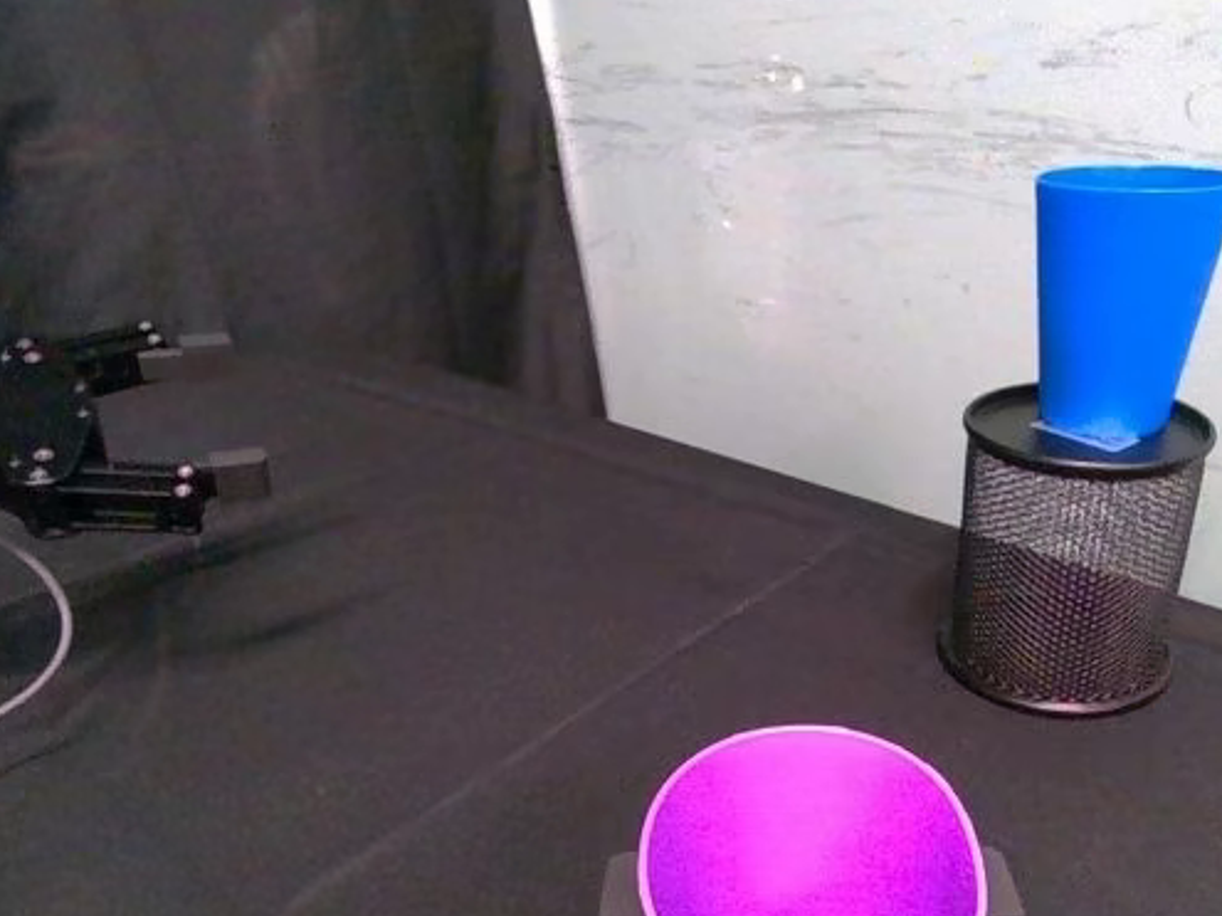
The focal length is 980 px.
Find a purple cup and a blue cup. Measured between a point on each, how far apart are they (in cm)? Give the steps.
Purple cup: at (810, 865), depth ≈ 16.9 cm
Blue cup: at (1126, 230), depth ≈ 29.2 cm
Offset in the image plane ≈ 18.7 cm
Depth offset = 29.2 - 16.9 = 12.3 cm
Distance = sqrt(offset in the image plane^2 + depth offset^2) = sqrt(18.7^2 + 12.3^2) = 22.4 cm
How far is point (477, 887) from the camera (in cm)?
29.1
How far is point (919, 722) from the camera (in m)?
0.354
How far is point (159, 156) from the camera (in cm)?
75.3
